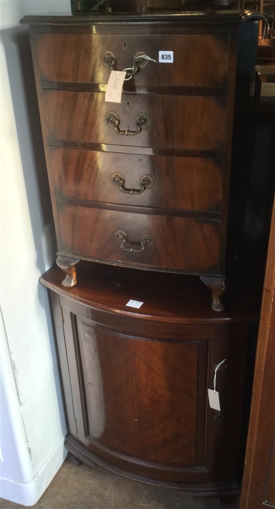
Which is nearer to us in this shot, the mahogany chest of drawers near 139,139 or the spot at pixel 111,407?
It's the mahogany chest of drawers near 139,139.

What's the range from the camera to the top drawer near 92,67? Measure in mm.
The top drawer near 92,67 sits about 1602 millimetres away.

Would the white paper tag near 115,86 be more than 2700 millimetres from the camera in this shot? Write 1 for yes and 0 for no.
0

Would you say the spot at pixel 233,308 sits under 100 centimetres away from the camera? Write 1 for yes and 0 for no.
0

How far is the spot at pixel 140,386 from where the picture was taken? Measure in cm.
194.6 centimetres.

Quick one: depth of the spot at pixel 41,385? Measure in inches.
About 82.4 inches from the camera.

